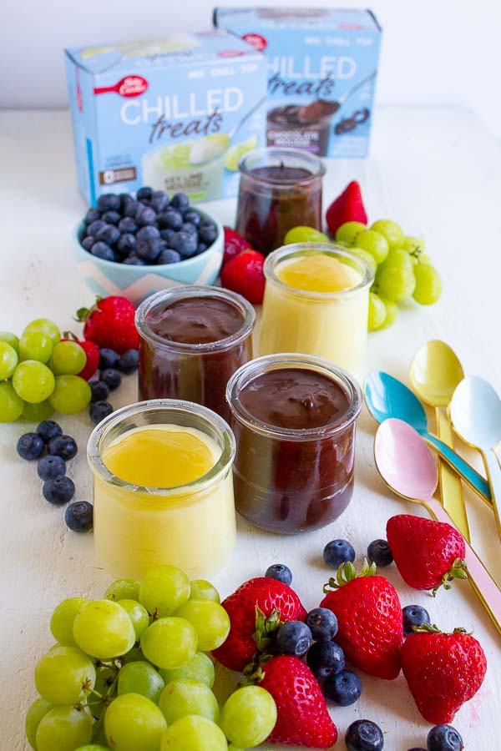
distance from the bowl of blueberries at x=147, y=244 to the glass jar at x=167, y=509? Approximately 0.264 meters.
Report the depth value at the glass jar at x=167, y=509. Approximately 0.611 meters.
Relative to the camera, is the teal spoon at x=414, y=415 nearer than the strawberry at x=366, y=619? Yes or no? No.
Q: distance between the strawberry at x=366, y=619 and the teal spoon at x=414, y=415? Approximately 0.185 meters.
